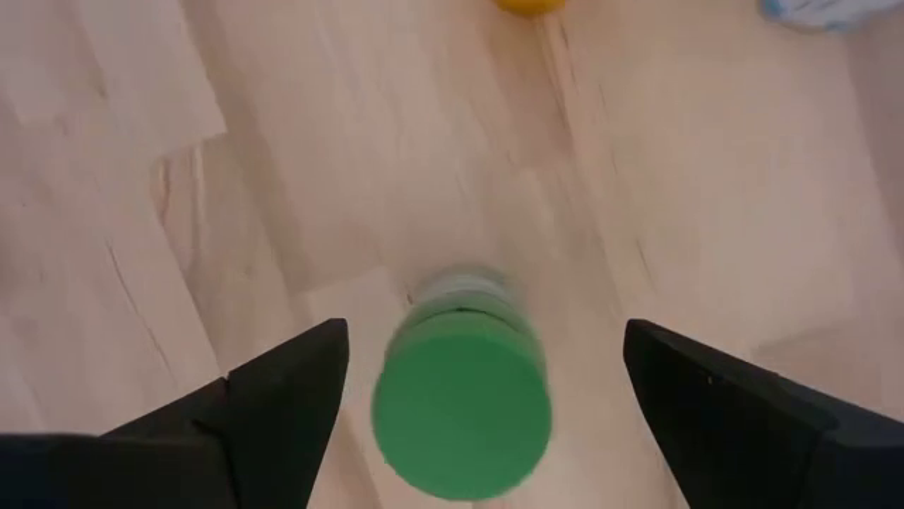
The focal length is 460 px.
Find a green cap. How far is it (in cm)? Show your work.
Position in the image: (462, 403)
Edge pixels: (374, 422), (546, 390)
Apparent size = √((546 − 374)² + (422 − 390)²) = 175 px
Actual size ≈ 4.1 cm
Distance from the camera = focal length × actual size ÷ apparent size = 460 × 4.1 ÷ 175 = 10.8 cm
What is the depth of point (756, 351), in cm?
19.6
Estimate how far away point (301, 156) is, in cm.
20.0
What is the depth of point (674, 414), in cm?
8.8
